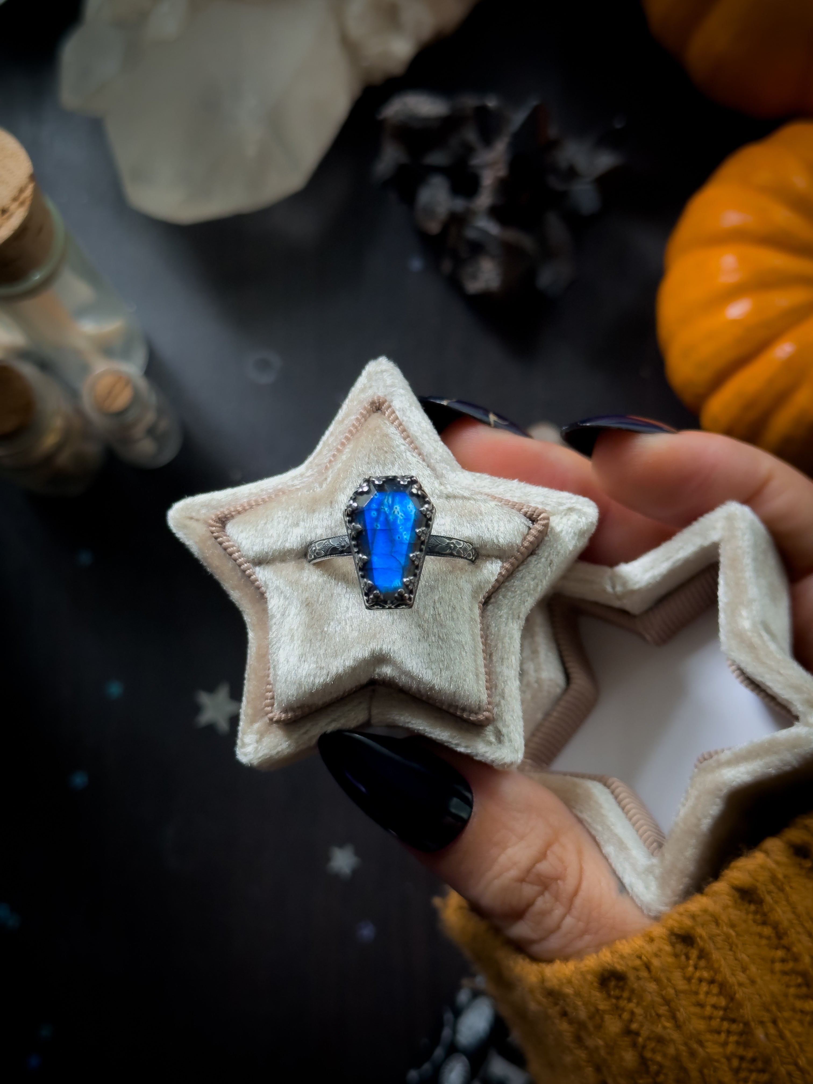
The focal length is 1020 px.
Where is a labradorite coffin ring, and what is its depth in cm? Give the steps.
Location: (388, 540)
Opposite edges: (375, 607), (403, 477)
Size in pixels = sqrt((403 - 375)**2 + (607 - 477)**2) = 133 px
Real size ~ 1.5 cm
Distance from the camera = focal length * real size / size in pixels = 1020 * 1.5 / 133 = 11.5 cm
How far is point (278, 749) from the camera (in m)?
0.12
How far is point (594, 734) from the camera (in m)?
0.15
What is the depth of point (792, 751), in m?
0.12
